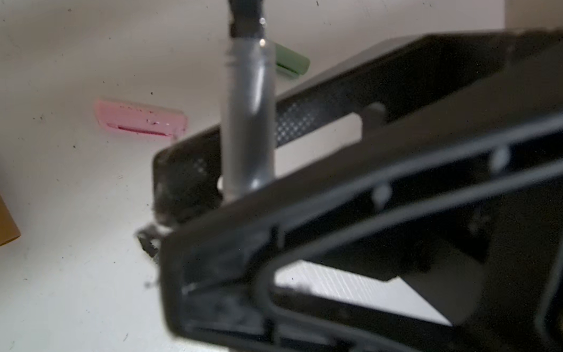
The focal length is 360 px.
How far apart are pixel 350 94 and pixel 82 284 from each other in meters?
0.19

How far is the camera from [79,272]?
19.8 centimetres

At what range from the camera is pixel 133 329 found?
0.678ft

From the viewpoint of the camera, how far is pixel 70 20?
221 mm

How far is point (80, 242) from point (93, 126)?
2.68 inches

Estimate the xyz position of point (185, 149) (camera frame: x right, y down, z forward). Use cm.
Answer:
(-2.2, -0.5, 7.8)

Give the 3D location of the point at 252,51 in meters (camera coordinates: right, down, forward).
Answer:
(-0.006, -0.020, 0.064)

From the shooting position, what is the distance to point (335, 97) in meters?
0.09

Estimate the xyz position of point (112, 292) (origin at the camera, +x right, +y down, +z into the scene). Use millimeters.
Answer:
(-103, 66, 205)

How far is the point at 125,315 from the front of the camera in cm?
20.6

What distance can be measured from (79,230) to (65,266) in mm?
20

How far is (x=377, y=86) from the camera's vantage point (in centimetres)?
9.1

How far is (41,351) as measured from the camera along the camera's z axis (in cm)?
18.2

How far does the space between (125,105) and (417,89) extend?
0.18 metres

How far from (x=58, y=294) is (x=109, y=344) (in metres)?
0.04

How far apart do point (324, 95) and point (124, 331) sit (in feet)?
0.62

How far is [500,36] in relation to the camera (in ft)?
0.28

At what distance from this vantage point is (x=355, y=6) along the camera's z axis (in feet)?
1.14
